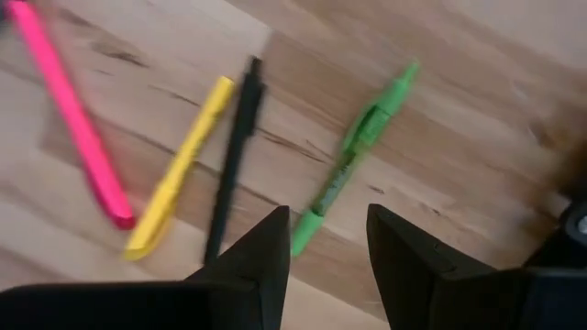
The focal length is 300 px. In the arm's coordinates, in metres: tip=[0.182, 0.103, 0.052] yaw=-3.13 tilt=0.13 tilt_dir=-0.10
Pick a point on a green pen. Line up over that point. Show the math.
Green pen: pixel (353, 165)
Spot straight below the gripper: (332, 158)
Error right in the image ≈ 0.012 m
Error up in the image ≈ -0.004 m
Image right, in the arm's axes = (cos(yaw), sin(yaw)) = (cos(-3.13), sin(-3.13)) = (-1.000, -0.012)
Image up, in the arm's axes = (-sin(yaw), cos(yaw)) = (0.012, -1.000)
Move = error right × image right + error up × image up = 0.012 × (-1.000, -0.012) + (-0.004) × (0.012, -1.000) = (-0.012, 0.004) m
Target = tip + move = (0.182, 0.103) + (-0.012, 0.004) = (0.170, 0.107) m
Distance to move = √((-0.012)² + 0.004²) = 0.013 m
Already lined up (within 0.02 m)? 0.013 < 0.02, so yes
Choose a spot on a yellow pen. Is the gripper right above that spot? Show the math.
Yellow pen: pixel (179, 179)
Spot straight below the gripper: (332, 158)
Error right in the image ≈ -0.091 m
Error up in the image ≈ -0.014 m
Image right, in the arm's axes = (cos(yaw), sin(yaw)) = (cos(-3.13), sin(-3.13)) = (-1.000, -0.012)
Image up, in the arm's axes = (-sin(yaw), cos(yaw)) = (0.012, -1.000)
Move = error right × image right + error up × image up = -0.091 × (-1.000, -0.012) + (-0.014) × (0.012, -1.000) = (0.091, 0.015) m
Target = tip + move = (0.182, 0.103) + (0.091, 0.015) = (0.273, 0.118) m
Distance to move = √(0.091² + 0.015²) = 0.092 m
Lined up (within 0.02 m)? 0.092 ≥ 0.02, so no
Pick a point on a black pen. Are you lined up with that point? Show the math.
Black pen: pixel (233, 146)
Spot straight below the gripper: (332, 158)
Error right in the image ≈ -0.057 m
Error up in the image ≈ 0.007 m
Image right, in the arm's axes = (cos(yaw), sin(yaw)) = (cos(-3.13), sin(-3.13)) = (-1.000, -0.012)
Image up, in the arm's axes = (-sin(yaw), cos(yaw)) = (0.012, -1.000)
Move = error right × image right + error up × image up = -0.057 × (-1.000, -0.012) + 0.007 × (0.012, -1.000) = (0.057, -0.006) m
Target = tip + move = (0.182, 0.103) + (0.057, -0.006) = (0.239, 0.097) m
Distance to move = √(0.057² + (-0.006)²) = 0.057 m
Lined up (within 0.02 m)? 0.057 ≥ 0.02, so no
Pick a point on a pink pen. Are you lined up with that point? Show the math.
Pink pen: pixel (74, 128)
Spot straight below the gripper: (332, 158)
Error right in the image ≈ -0.151 m
Error up in the image ≈ 0.017 m
Image right, in the arm's axes = (cos(yaw), sin(yaw)) = (cos(-3.13), sin(-3.13)) = (-1.000, -0.012)
Image up, in the arm's axes = (-sin(yaw), cos(yaw)) = (0.012, -1.000)
Move = error right × image right + error up × image up = -0.151 × (-1.000, -0.012) + 0.017 × (0.012, -1.000) = (0.151, -0.015) m
Target = tip + move = (0.182, 0.103) + (0.151, -0.015) = (0.333, 0.088) m
Distance to move = √(0.151² + (-0.015)²) = 0.152 m
Lined up (within 0.02 m)? 0.152 ≥ 0.02, so no
